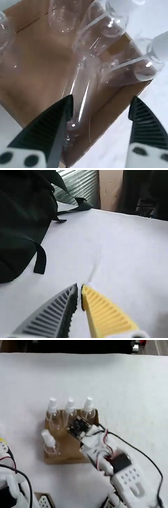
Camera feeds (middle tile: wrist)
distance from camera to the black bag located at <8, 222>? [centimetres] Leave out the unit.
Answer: 34.2
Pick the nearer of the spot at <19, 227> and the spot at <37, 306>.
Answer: spot at <37, 306>
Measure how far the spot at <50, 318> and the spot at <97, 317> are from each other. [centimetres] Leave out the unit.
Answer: 2.8
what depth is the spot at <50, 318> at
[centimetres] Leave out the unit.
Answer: 8.8
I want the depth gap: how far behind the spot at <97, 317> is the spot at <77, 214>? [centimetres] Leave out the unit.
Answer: 40.7
